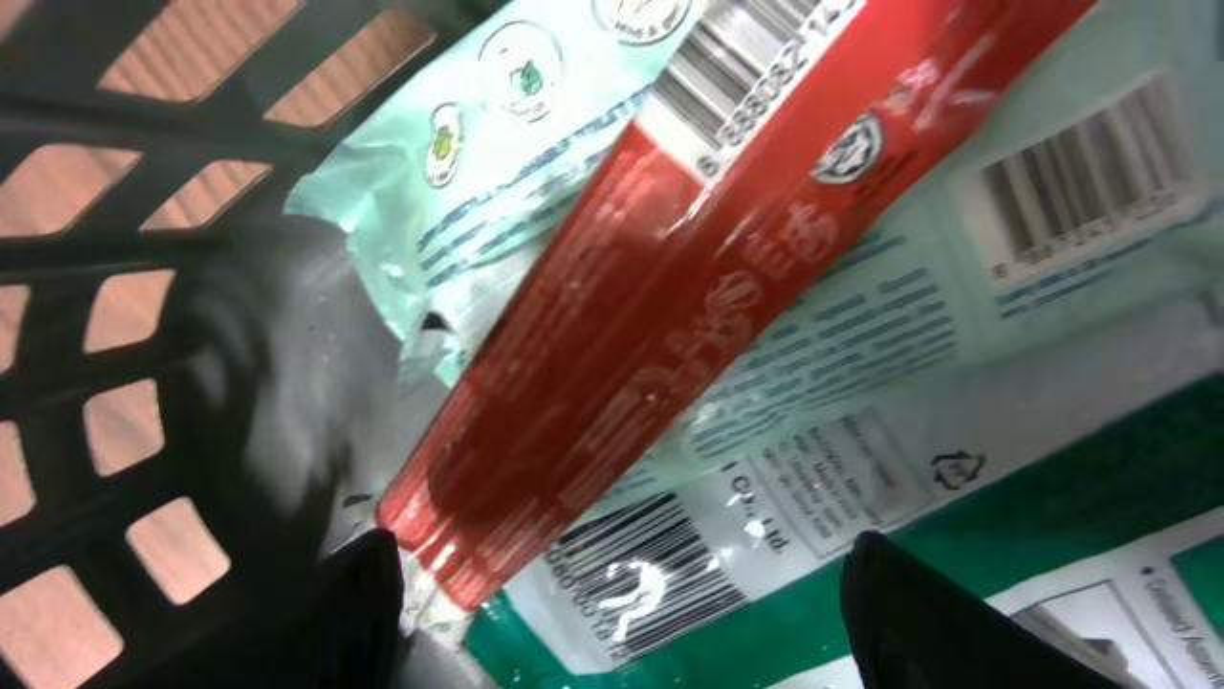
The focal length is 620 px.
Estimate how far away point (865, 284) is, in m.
0.078
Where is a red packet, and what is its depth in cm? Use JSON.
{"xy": [737, 190], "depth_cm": 6.9}
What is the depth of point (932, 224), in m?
0.074
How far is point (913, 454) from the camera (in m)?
0.100
